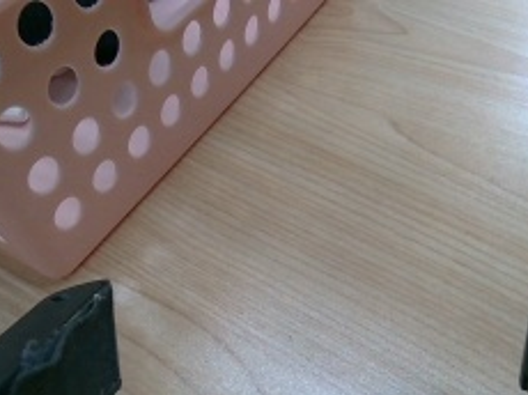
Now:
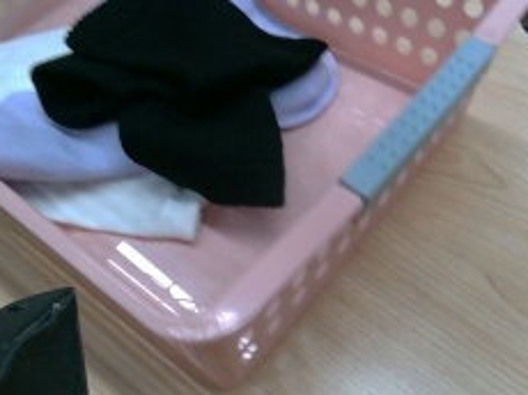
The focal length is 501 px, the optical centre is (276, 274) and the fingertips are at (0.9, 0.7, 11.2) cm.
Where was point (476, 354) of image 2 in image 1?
[383, 205]
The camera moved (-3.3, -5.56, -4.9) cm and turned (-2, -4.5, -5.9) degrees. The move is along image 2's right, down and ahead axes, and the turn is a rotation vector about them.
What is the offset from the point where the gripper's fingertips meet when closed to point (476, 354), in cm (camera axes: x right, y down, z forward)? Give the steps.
In image 1: (383, 205)
Lens distortion: small
Without the rotation = (383, 205) rotated by (2, 4.5, 5.9) degrees = (433, 199)
Parallax in y = 199 - 354 = -155 px
Pixels from centre = 199 - 274 = -75 px
Depth = (focal length * move down - pixels from centre * move ahead) / parallax = (501 * (-5.56) - (-75) * (-4.9)) / (-155) = (-2785.56 - 367.5) / (-155) = -3153.06 / (-155) = 20.3 cm
Right of the camera = (x - centre x) * depth / focal length = (476 - 276) * 20.3 / 501 = 8.1 cm
Down from the camera = (y - centre y) * depth / focal length = (354 - 274) * 20.3 / 501 = 3.2 cm
Offset = (right, down, depth) - fingertips = (8.1, 3.2, 20.3) - (0.9, 0.7, 11.2) = (7.2, 2.5, 9.1) cm
Would the fingertips close on that exact spot? no
